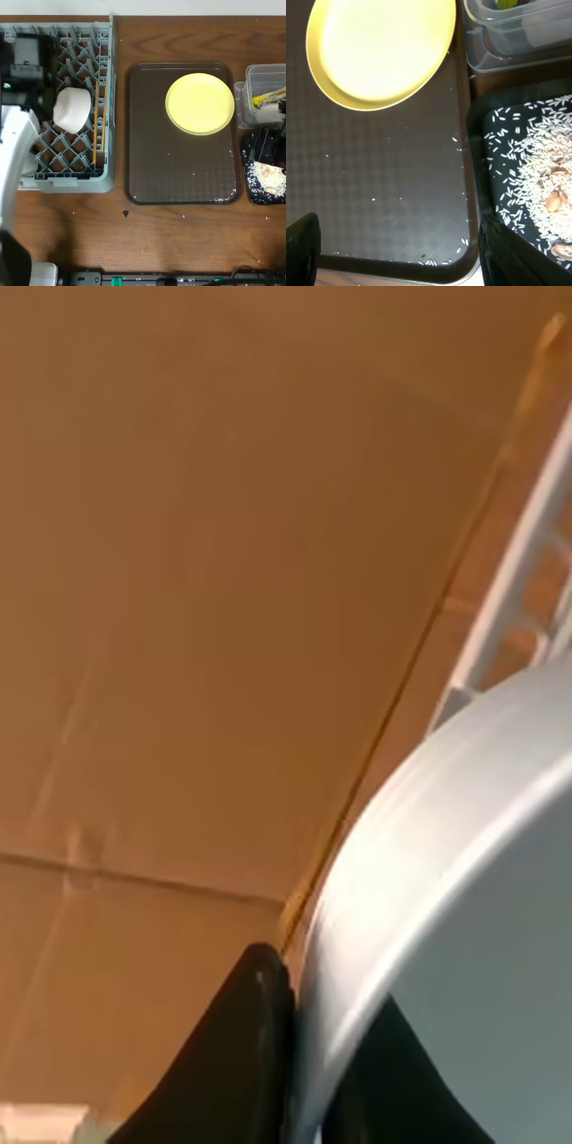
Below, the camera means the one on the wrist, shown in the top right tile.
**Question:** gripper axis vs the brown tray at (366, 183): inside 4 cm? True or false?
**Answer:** false

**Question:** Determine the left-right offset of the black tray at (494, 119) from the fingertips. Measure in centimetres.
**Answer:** right: 9.3

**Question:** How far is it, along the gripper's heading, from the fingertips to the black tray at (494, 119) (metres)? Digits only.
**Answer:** 0.163

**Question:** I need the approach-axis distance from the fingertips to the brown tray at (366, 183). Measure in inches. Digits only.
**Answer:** 7.3

